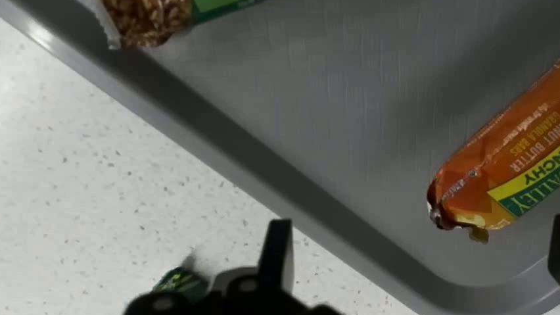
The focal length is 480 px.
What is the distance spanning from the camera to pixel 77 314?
0.314 metres

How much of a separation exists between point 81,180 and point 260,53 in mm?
121

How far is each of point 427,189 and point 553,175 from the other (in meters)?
0.056

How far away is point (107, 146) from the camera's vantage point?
10.10 inches

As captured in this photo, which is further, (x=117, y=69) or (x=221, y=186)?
(x=221, y=186)

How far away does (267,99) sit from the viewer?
0.232m

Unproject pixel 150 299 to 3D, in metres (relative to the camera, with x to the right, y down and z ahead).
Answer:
(-0.029, 0.032, 0.109)

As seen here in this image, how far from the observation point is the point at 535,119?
196 millimetres

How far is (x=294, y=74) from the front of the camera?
225 millimetres

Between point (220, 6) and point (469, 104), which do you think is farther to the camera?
point (469, 104)

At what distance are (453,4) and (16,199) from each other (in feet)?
0.807

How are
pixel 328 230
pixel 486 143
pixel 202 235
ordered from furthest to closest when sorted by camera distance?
pixel 202 235, pixel 328 230, pixel 486 143

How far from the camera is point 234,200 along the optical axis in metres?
0.264

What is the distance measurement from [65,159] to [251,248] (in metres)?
0.108

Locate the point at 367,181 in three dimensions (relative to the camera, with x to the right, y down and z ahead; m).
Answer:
(0.045, 0.012, 0.246)

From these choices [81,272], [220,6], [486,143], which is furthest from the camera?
[81,272]

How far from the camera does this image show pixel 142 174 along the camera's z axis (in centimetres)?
26.2

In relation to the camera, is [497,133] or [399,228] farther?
[399,228]

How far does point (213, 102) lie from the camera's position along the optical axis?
23.6 centimetres

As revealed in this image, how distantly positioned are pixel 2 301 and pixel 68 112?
5.70 inches

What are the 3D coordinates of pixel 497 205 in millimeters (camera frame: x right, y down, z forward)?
(102, 22, 215)

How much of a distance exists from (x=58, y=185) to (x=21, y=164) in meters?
0.020

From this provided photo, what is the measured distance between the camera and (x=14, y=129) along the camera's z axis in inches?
10.14
